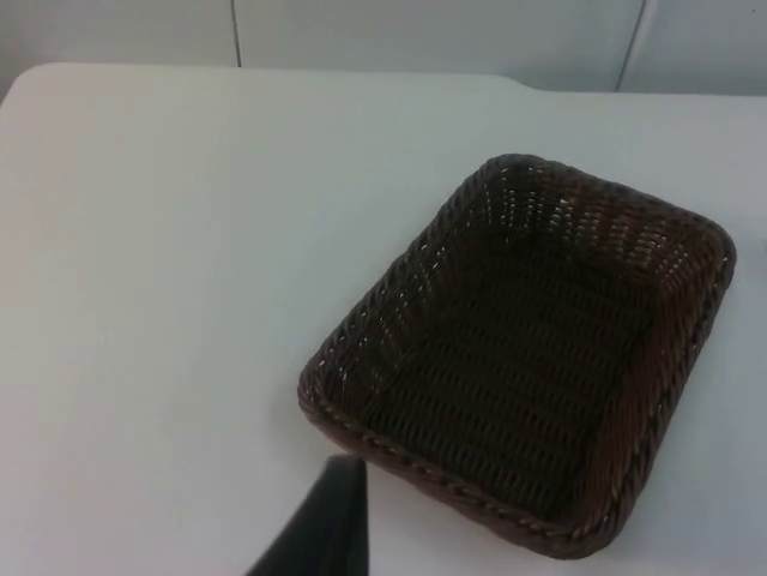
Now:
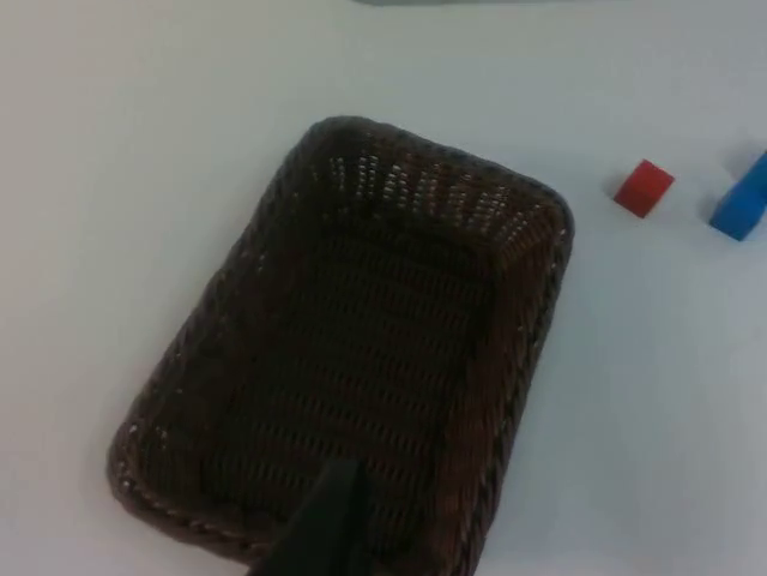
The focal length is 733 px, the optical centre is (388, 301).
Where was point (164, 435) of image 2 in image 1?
[345, 378]
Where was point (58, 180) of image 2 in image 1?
[274, 198]
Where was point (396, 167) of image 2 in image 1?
[562, 201]
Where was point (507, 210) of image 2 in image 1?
[668, 243]
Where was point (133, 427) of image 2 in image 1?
[322, 362]
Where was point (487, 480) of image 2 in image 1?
[640, 449]
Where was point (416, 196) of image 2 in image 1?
[580, 228]
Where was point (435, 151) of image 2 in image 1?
[601, 186]
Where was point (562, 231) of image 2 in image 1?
[724, 258]
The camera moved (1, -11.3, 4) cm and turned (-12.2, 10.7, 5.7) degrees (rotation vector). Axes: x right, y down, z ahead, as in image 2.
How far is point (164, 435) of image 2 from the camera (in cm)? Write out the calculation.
In image 1: (345, 378)
Lens distortion: small
With the camera's turn undone = (345, 378) rotated by (12.2, -10.7, -5.7) degrees = (204, 232)
Disparity in y = 232 - 435 = -203 px
Pixels from centre = 232 - 301 = -69 px
Depth = (focal length * move down - pixels from centre * move ahead) / disparity = (733 * (-11.3) - (-69) * 4) / (-203) = (-8282.9 - (-276)) / (-203) = -8006.9 / (-203) = 39.4 cm
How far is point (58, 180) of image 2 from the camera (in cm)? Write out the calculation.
In image 1: (274, 198)
Lens distortion: small
With the camera's turn undone = (274, 198) rotated by (12.2, -10.7, -5.7) degrees = (98, 42)
Disparity in y = 42 - 180 = -138 px
Pixels from centre = 42 - 301 = -259 px
Depth = (focal length * move down - pixels from centre * move ahead) / disparity = (733 * (-11.3) - (-259) * 4) / (-138) = (-8282.9 - (-1036)) / (-138) = -7246.9 / (-138) = 52.5 cm
